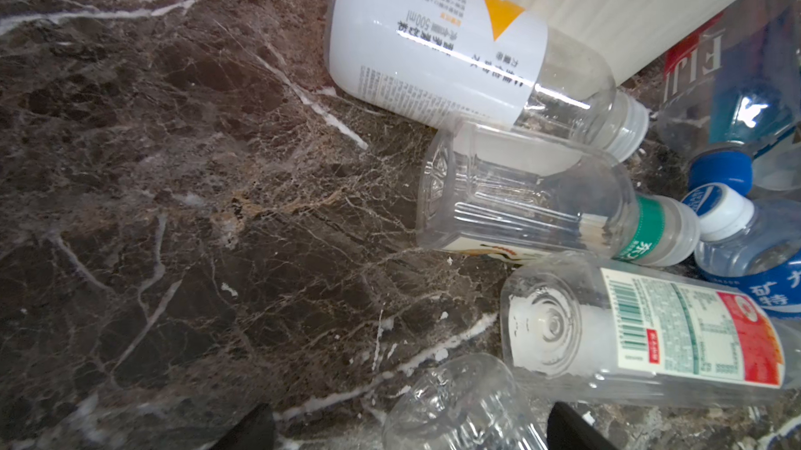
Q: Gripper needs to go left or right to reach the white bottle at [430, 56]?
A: right
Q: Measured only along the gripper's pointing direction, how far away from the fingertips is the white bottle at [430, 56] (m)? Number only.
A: 0.102
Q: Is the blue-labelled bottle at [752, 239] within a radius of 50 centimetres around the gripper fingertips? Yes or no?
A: yes
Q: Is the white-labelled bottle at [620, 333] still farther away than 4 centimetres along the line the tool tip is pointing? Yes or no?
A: no
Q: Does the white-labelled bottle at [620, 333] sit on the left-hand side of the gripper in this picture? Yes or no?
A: no
